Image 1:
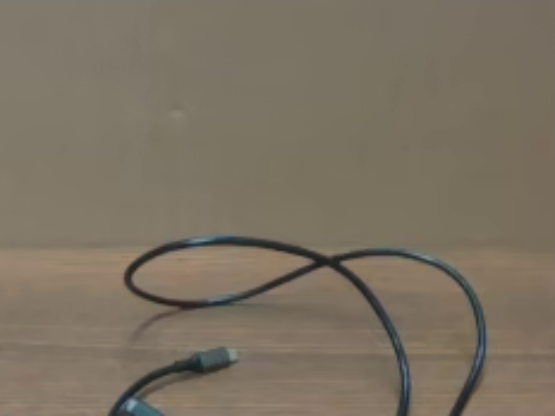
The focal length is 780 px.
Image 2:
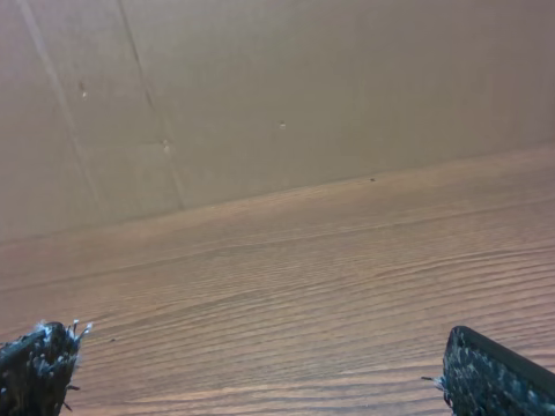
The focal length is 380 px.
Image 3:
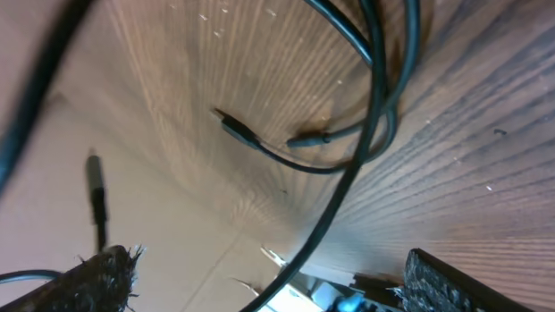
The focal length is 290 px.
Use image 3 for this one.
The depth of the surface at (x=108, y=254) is 81 mm.
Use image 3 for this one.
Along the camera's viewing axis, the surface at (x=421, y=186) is 161 mm out.
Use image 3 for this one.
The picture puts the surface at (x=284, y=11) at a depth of 119 mm.
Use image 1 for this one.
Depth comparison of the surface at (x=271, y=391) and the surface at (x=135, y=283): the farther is the surface at (x=135, y=283).
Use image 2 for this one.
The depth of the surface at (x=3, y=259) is 605 mm.
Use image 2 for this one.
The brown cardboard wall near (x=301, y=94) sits 576 mm from the camera.
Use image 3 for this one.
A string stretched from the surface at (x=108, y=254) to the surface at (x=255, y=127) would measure 154 mm.
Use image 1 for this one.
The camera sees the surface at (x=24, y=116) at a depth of 586 mm.
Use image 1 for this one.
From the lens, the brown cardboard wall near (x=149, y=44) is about 580 mm away.
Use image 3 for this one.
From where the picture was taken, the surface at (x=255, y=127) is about 223 mm away.
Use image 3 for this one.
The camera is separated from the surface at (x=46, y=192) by 737 mm.
